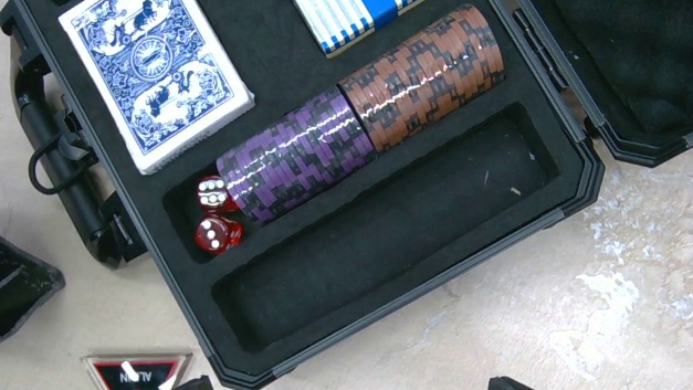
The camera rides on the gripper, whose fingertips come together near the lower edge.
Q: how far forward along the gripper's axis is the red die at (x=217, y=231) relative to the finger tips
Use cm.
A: around 10.8 centimeters
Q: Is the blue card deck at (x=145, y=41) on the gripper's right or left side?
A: left
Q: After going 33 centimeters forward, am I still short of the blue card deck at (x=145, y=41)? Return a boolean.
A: false
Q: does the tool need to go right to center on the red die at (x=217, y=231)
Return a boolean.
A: false
